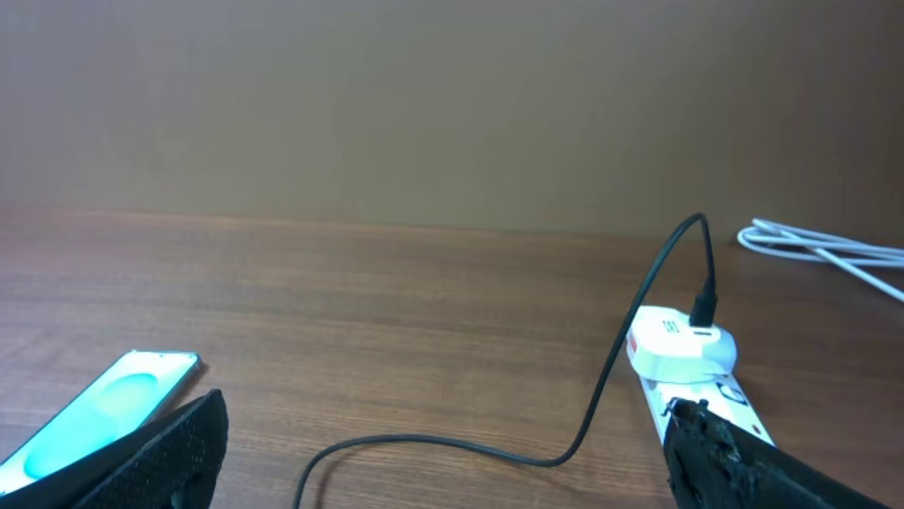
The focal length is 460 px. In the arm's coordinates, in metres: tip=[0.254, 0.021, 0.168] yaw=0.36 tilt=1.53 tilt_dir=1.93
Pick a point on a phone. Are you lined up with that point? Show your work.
Phone: at (146, 376)
Going straight down, the gripper lands: below the image
Offset right in the image ≈ -0.234 m
Offset up in the image ≈ 0.204 m
Image right, in the arm's axes = (cos(yaw), sin(yaw)) = (cos(0.36), sin(0.36)) = (0.936, 0.352)
Image up, in the arm's axes = (-sin(yaw), cos(yaw)) = (-0.352, 0.936)
Move = offset right × image right + offset up × image up = -0.234 × (0.936, 0.352) + 0.204 × (-0.352, 0.936) = (-0.291, 0.109) m
Goal = tip + move = (0.254, 0.021) + (-0.291, 0.109) = (-0.037, 0.130) m
Distance to move = √((-0.291)² + 0.109²) = 0.311 m
Lined up (within 0.02 m)? 0.311 ≥ 0.02, so no
